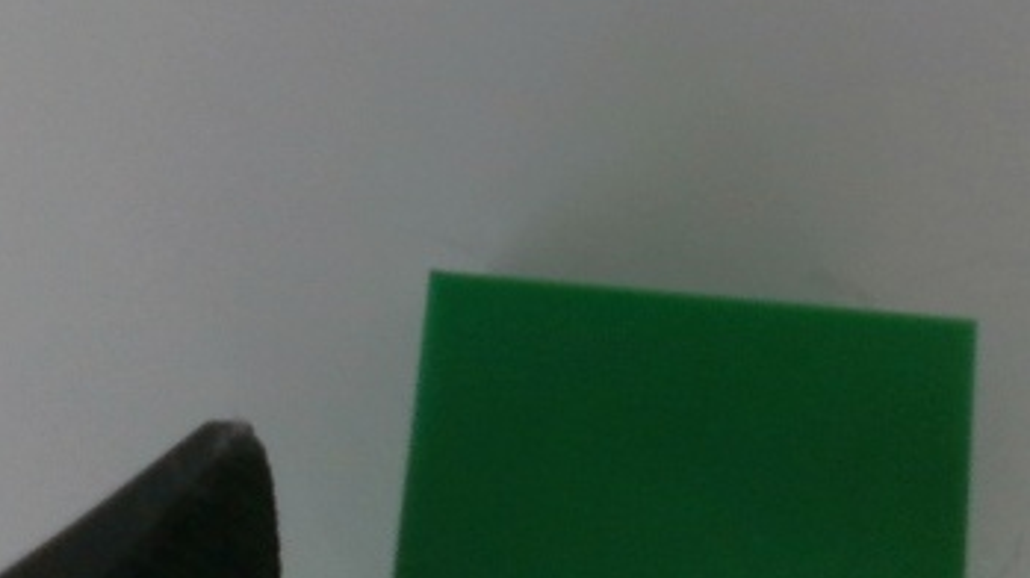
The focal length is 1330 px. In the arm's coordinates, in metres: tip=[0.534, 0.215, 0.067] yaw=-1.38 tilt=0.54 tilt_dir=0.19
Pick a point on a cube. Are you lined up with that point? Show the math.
Cube: pixel (686, 491)
Going straight down, the gripper lands at: (684, 515)
Gap right in the picture ~ 0.000 m
Gap up in the picture ~ 0.002 m
Picture right, in the arm's axes = (cos(yaw), sin(yaw)) = (cos(-1.38), sin(-1.38)) = (0.190, -0.982)
Picture up, in the arm's axes = (-sin(yaw), cos(yaw)) = (0.982, 0.190)
Move = gap right * picture right + gap up * picture up = 0.000 * (0.190, -0.982) + 0.002 * (0.982, 0.190) = (0.002, 0.000) m
Goal = tip + move = (0.534, 0.215) + (0.002, 0.000) = (0.536, 0.215) m
Distance to move = sqrt(0.002**2 + 0.000**2) = 0.002 m
Lined up (within 0.02 m)? 0.002 < 0.02, so yes
